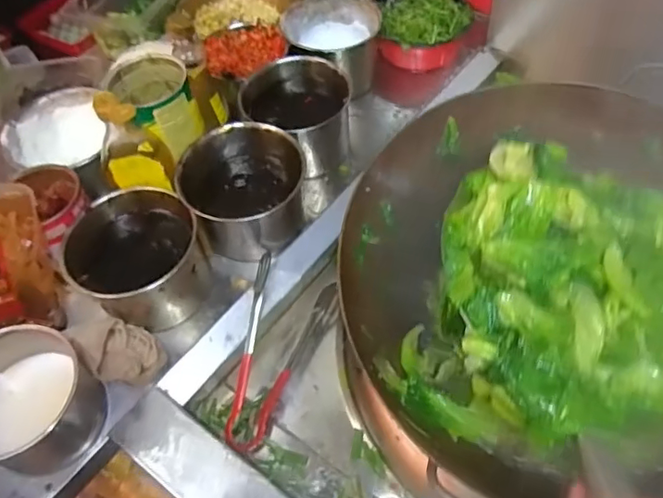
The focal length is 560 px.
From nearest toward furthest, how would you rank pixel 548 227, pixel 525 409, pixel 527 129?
pixel 525 409 → pixel 548 227 → pixel 527 129

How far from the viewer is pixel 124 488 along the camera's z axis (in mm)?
1082

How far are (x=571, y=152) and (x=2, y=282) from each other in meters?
0.70

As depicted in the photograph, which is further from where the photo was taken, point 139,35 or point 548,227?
point 139,35

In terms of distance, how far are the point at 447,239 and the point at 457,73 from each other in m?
0.50

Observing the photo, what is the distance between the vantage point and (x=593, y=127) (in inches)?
26.57

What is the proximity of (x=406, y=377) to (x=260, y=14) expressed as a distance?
0.75 metres

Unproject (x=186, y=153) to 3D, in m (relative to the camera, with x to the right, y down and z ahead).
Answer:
(-0.183, -0.121, 0.722)

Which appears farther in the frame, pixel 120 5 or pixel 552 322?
pixel 120 5

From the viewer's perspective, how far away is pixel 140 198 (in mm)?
697

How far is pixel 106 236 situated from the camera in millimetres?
687

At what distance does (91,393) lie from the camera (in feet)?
2.10

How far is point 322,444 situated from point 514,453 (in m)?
0.21

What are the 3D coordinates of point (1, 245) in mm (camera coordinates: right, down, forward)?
(-361, -4, 631)

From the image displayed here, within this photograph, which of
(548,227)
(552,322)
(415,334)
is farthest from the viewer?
(415,334)

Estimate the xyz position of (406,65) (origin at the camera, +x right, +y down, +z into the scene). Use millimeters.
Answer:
(122, -295, 897)

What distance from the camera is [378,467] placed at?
2.019 ft

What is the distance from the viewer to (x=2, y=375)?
24.41 inches

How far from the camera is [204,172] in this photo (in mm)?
735

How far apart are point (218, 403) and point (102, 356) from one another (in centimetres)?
14.3

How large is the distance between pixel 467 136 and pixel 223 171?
1.037 feet

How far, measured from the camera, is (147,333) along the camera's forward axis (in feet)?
2.19

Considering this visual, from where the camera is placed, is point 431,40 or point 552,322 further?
point 431,40
